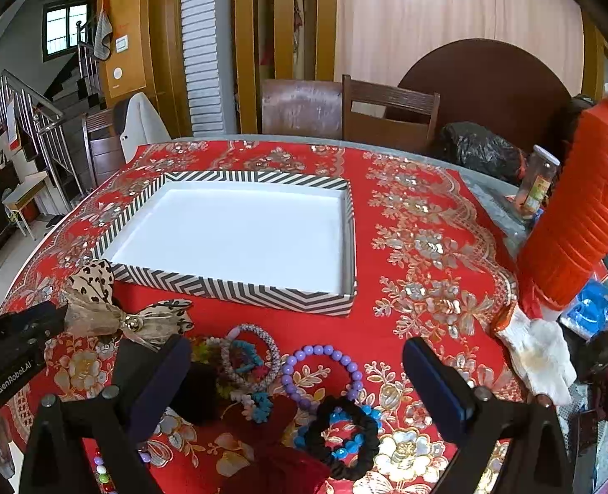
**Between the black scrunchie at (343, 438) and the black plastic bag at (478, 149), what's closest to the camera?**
the black scrunchie

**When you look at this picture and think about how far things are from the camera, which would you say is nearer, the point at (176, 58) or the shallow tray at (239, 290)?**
the shallow tray at (239, 290)

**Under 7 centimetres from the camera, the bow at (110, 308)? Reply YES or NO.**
NO

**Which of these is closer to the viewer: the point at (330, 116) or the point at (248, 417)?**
the point at (248, 417)

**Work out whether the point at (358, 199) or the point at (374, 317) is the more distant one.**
the point at (358, 199)

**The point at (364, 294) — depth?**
27 centimetres

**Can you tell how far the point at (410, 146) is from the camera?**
92 centimetres

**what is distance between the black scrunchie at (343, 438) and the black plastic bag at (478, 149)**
90 centimetres

